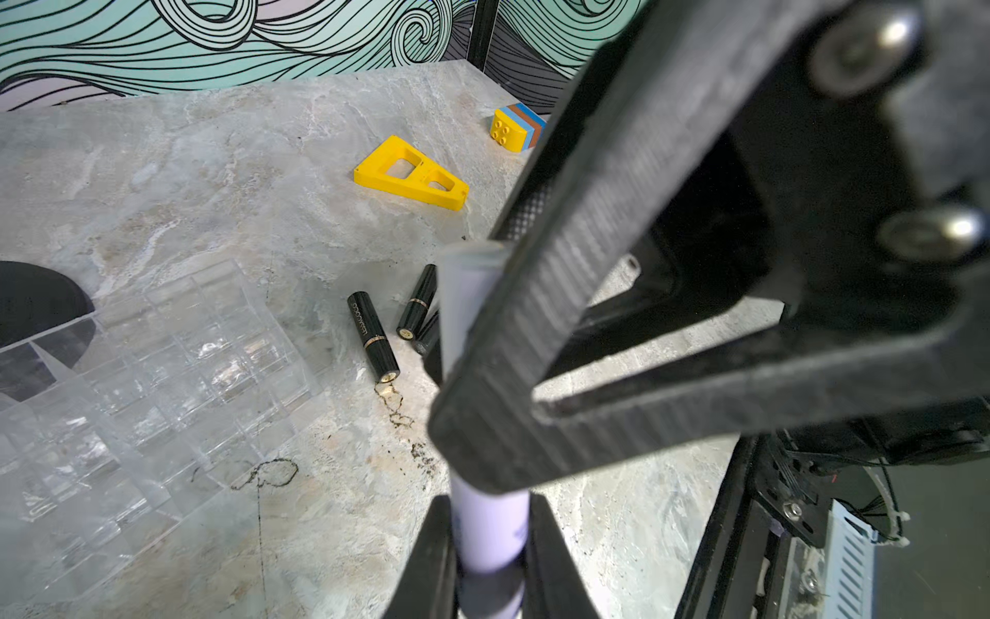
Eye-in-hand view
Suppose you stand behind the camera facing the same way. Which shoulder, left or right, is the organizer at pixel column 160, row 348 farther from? Right
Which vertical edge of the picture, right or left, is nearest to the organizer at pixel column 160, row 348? Left
